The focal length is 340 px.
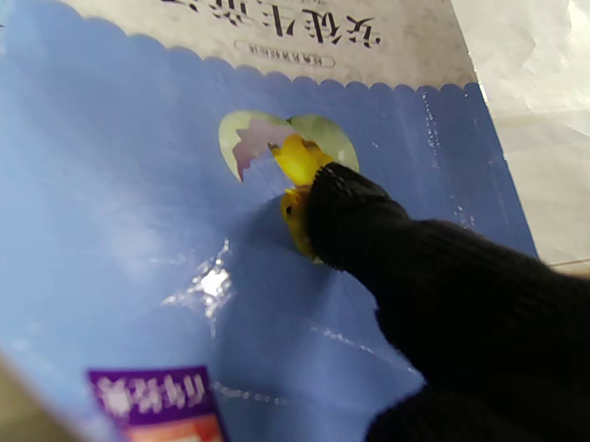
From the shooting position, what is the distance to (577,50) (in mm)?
552

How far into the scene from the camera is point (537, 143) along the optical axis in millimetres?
495

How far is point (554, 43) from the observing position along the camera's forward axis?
1.818 feet

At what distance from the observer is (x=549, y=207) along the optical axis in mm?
466

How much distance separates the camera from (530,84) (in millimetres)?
528

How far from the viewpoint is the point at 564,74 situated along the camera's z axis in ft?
1.756

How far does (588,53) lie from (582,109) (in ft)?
0.402

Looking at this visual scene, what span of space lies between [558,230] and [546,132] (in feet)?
0.512

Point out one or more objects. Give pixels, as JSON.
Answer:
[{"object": "blue cover", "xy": [109, 233]}]

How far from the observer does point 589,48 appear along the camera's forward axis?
553 millimetres

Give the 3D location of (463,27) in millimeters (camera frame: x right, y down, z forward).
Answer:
(286, -330, 559)

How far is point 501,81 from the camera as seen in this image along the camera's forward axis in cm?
52.9

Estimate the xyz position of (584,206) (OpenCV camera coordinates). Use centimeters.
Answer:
(41.4, -2.1, 46.4)
